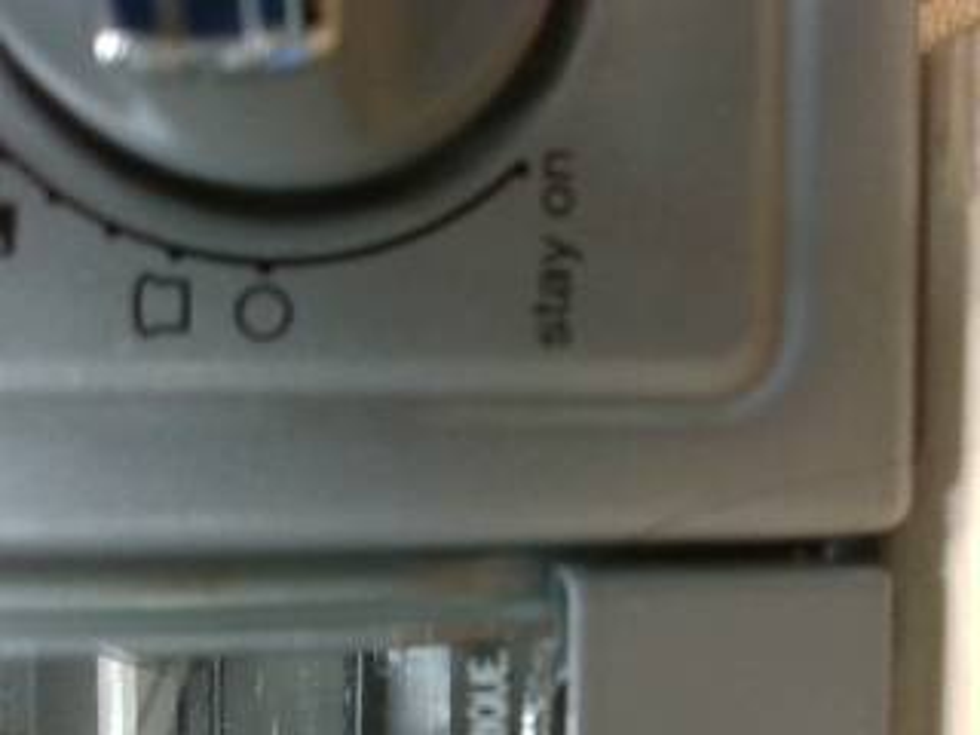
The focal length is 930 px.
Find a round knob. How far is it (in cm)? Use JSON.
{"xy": [280, 102], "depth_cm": 5.1}
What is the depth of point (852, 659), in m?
0.06
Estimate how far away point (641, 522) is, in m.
0.06
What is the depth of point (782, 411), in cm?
6.2
